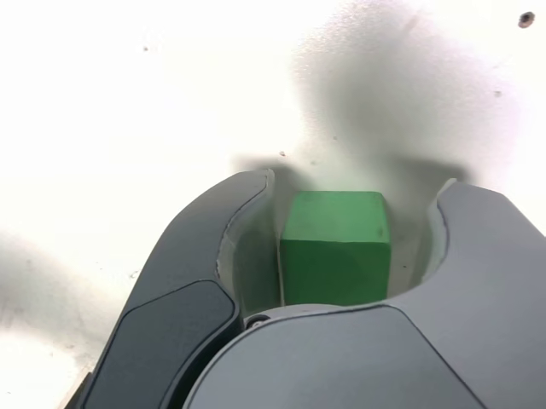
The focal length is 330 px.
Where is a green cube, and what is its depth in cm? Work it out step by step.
Pixel: (334, 246)
Endpoints: (281, 248), (390, 248)
Size in the image = 390 - 281 = 109 px
Physical size ≈ 3.9 cm
Distance = focal length * physical size / size in the image = 330 * 3.9 / 109 = 11.8 cm
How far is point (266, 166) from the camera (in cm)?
15.4
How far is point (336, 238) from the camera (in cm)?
12.0
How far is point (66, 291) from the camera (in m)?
0.228
